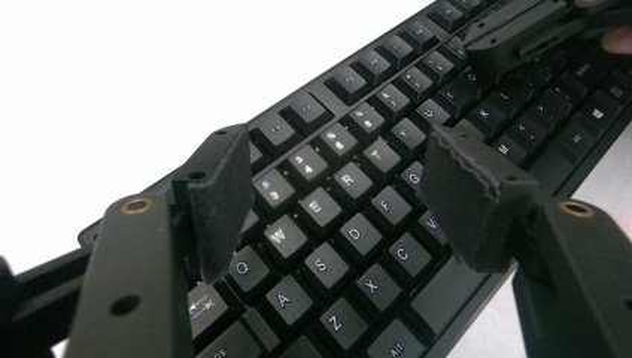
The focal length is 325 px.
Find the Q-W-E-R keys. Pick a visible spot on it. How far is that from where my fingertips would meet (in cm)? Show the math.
Where the fingertips would meet: at (330, 164), depth ≈ 10.8 cm
Q-W-E-R keys: at (349, 181), depth ≈ 14.0 cm
Ahead = object depth − fingertip depth = 14.0 − 10.8 = 3.2 cm
Right of the fingertips ≈ 1.0 cm
Down from the fingertips ≈ 0.6 cm
Straight-line distance = √(ahead² + right² + down²) = √(3.2² + 1.0² + 0.6²) = 3.4 cm
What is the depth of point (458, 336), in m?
0.125
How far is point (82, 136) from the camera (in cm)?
16.1
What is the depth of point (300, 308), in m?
0.118
